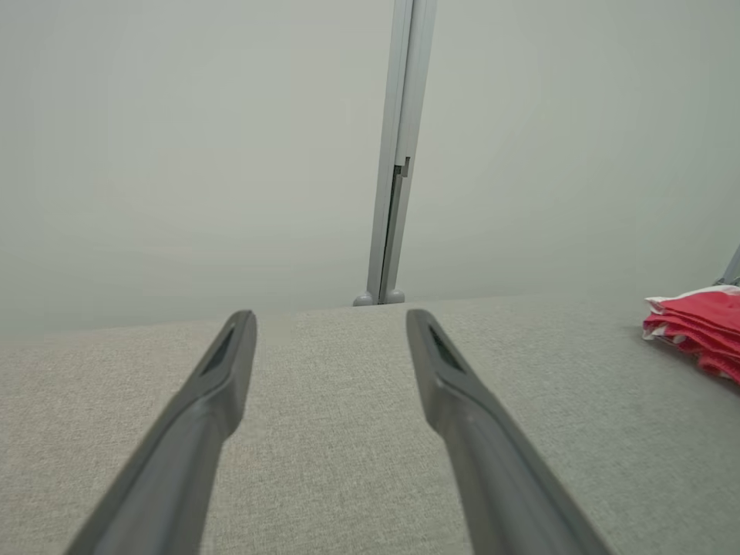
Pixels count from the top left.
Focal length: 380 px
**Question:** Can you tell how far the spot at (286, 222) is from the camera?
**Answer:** ~62.9 centimeters

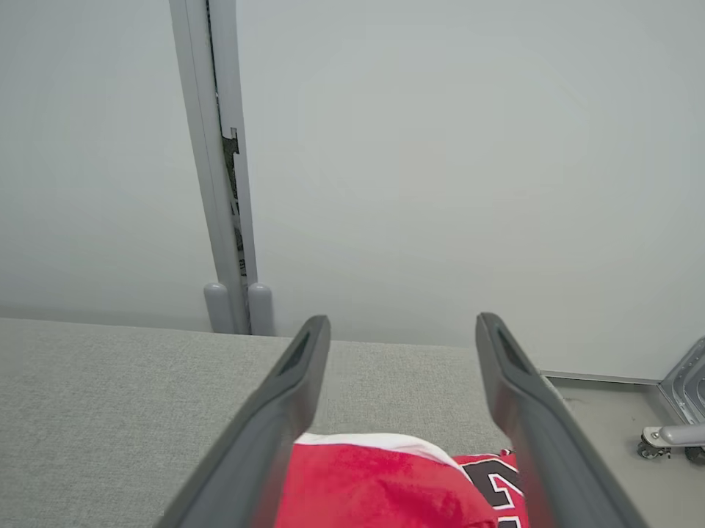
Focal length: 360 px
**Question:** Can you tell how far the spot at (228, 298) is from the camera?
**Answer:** ~69.4 centimeters

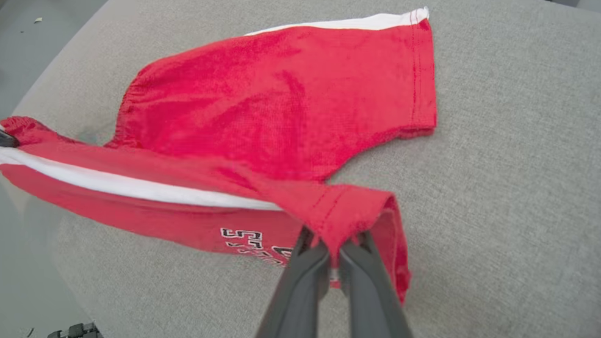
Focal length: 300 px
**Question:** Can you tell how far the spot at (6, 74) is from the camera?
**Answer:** ~161.5 centimeters

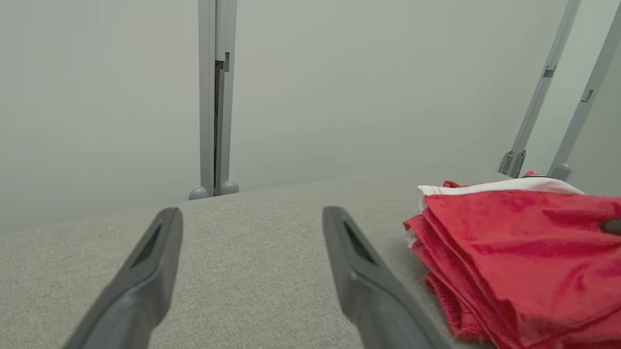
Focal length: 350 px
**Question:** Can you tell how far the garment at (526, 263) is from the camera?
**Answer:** ~27.1 centimeters

